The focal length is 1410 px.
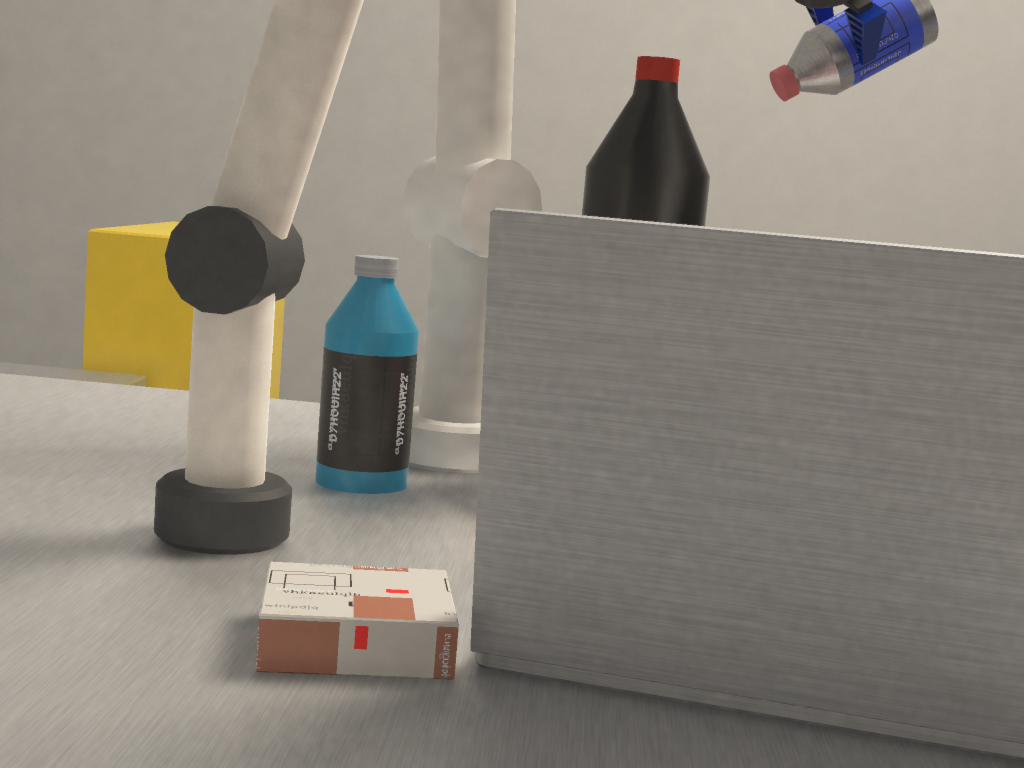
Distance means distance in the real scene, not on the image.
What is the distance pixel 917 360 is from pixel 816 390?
1.61 inches

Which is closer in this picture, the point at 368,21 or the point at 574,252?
the point at 574,252

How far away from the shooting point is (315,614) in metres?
0.615

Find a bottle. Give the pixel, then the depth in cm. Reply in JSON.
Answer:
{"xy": [368, 385], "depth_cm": 95.1}

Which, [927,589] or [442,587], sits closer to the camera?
[927,589]

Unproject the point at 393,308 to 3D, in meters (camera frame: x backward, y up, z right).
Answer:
(-0.959, 0.051, -0.081)

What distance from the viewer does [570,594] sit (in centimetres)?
61.9

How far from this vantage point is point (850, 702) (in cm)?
59.8

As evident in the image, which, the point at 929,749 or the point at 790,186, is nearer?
the point at 929,749

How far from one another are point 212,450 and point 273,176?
0.515 ft

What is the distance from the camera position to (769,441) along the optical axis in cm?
57.8

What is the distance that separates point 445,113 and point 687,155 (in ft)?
0.612

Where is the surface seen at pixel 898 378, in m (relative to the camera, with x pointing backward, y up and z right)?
(-0.558, 0.002, 0.153)

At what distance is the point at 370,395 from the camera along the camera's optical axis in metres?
0.952

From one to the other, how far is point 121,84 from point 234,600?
389.4 cm

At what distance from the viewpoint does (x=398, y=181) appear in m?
4.286

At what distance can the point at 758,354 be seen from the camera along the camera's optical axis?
570 millimetres

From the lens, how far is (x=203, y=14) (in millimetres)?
4265
